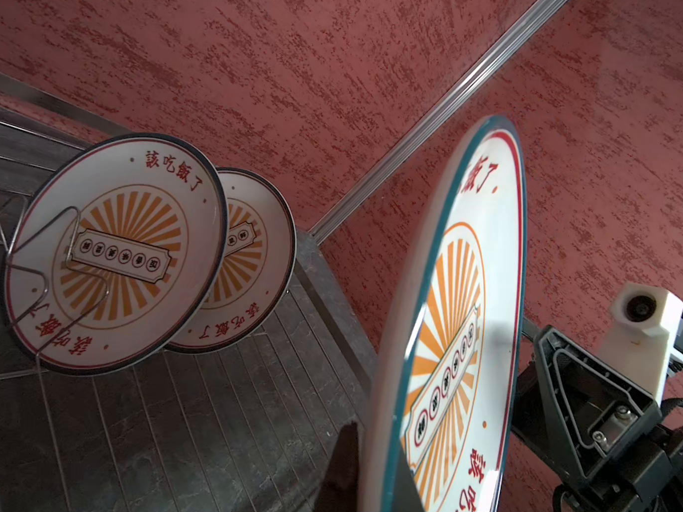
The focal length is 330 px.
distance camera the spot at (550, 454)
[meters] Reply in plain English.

Measured from the camera, the spot at (550, 454) is 0.190 meters away.

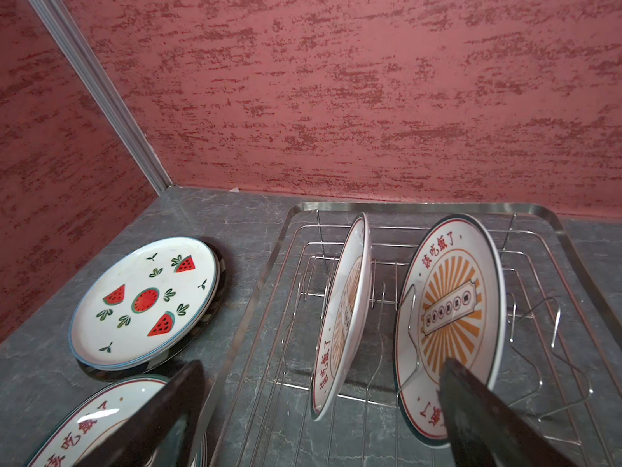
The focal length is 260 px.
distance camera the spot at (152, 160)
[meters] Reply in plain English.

Measured from the camera, the spot at (152, 160) is 0.679 meters away.

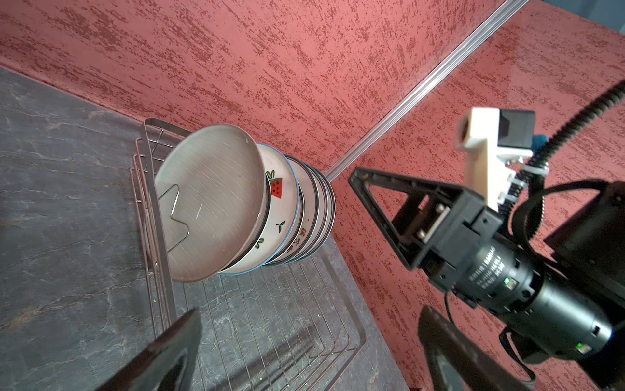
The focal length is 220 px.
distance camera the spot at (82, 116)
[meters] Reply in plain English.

Measured from the camera, the spot at (82, 116) is 0.370 meters away.

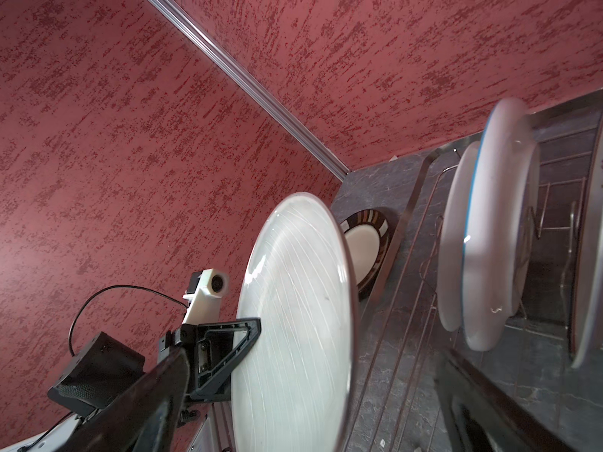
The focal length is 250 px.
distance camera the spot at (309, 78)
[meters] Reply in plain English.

Measured from the camera, the spot at (309, 78) is 0.617 meters away.

